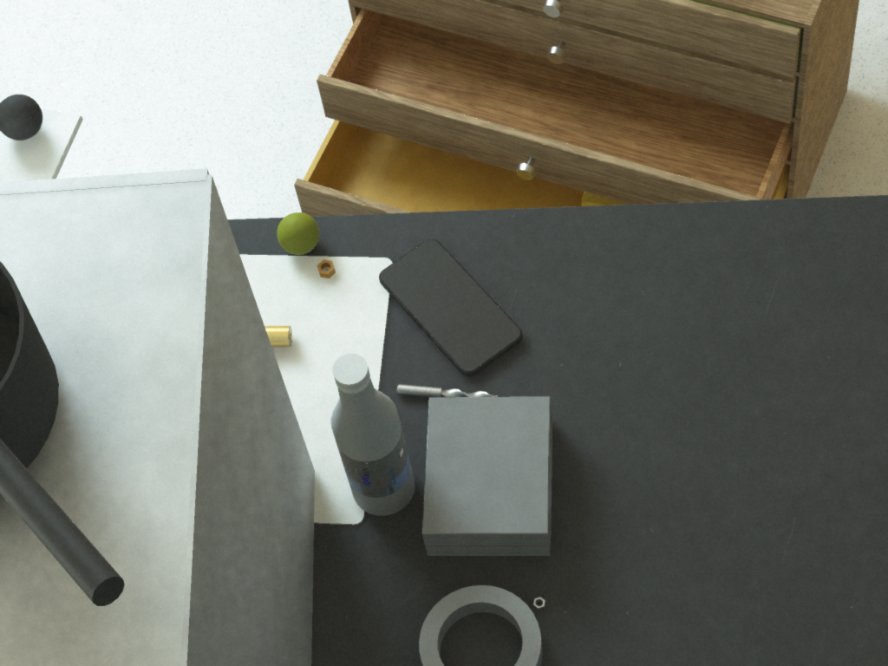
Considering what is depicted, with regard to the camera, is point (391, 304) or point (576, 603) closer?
point (576, 603)

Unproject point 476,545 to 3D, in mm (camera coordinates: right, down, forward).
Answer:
(30, 194, 1781)

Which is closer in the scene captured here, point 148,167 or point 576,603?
point 576,603

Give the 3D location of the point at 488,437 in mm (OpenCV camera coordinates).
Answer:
(41, 96, 1805)

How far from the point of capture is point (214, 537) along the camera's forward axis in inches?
53.43

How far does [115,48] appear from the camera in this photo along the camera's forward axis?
3207 millimetres

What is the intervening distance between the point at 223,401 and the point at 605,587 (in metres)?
0.50

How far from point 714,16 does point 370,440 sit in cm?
102.3

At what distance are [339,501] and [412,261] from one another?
0.874ft

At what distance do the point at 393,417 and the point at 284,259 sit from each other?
0.33 metres

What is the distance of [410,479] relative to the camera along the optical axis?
1.81m

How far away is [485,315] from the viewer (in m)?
1.92

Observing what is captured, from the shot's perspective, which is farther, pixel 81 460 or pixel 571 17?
pixel 571 17

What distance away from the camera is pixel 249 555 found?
148.6 cm

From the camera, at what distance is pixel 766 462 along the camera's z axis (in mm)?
1822

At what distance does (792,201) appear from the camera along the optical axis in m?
1.96

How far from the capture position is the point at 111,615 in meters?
1.26
